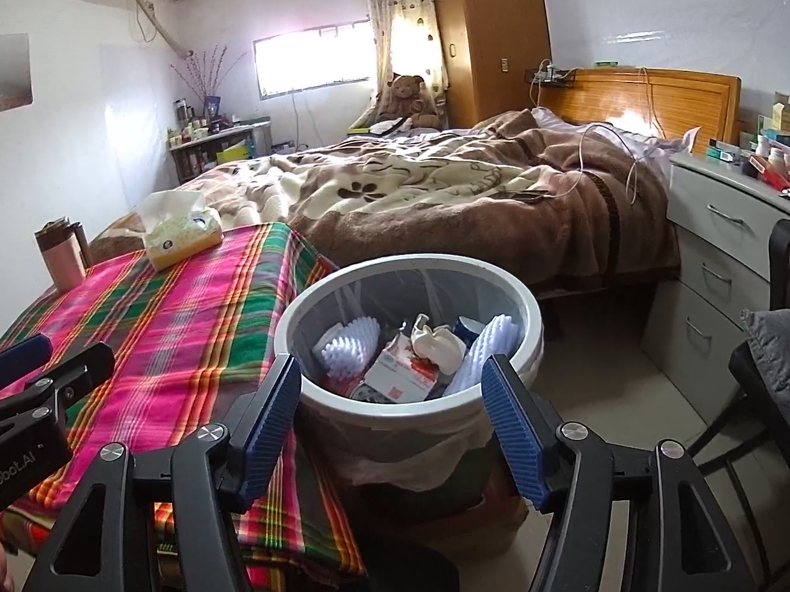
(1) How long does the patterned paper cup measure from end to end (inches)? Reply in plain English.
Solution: I make the patterned paper cup about 2.0 inches.
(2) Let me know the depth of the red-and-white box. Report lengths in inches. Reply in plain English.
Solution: That's 11.1 inches.
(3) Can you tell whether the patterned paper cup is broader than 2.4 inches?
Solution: no
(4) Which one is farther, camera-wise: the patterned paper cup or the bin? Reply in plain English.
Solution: The bin is the more distant one.
